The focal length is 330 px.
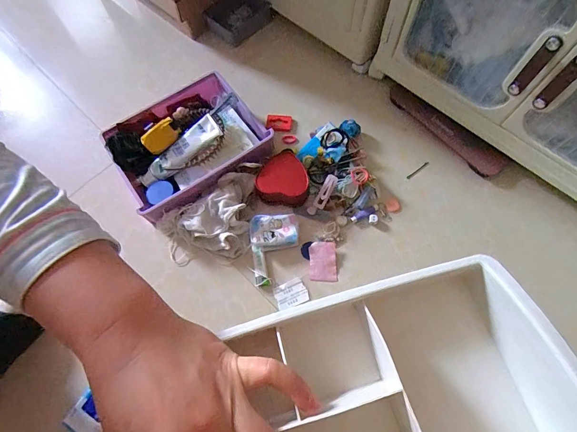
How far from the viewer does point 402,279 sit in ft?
0.87

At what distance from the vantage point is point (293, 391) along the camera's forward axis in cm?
21.8

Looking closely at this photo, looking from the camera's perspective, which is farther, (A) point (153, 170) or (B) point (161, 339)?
(A) point (153, 170)

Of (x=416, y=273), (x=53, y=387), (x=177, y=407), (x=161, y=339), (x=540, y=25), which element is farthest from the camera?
(x=53, y=387)

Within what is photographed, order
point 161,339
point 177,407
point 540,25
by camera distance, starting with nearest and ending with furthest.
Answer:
point 177,407
point 161,339
point 540,25

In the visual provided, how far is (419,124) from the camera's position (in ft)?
2.10

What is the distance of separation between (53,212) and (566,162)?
2.184 ft

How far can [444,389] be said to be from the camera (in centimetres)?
26.9

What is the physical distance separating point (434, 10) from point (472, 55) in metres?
0.09

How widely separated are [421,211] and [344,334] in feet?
1.21

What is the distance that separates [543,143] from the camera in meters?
0.51

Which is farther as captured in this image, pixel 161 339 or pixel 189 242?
pixel 189 242

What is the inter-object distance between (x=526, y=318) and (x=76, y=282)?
326 mm

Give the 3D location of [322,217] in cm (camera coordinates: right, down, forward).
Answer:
(5.9, 0.3, 57.3)

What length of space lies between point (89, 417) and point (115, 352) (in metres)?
0.39

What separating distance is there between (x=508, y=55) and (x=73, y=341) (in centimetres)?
60.0

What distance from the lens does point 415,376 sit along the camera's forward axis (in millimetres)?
276

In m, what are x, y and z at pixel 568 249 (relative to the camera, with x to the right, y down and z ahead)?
(0.478, 0.057, 0.555)

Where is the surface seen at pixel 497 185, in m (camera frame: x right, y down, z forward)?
(0.383, -0.055, 0.595)

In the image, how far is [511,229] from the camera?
57.2 centimetres

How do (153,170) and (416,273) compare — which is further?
(153,170)

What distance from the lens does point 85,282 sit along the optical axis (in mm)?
213

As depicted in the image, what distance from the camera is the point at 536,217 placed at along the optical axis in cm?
57.6
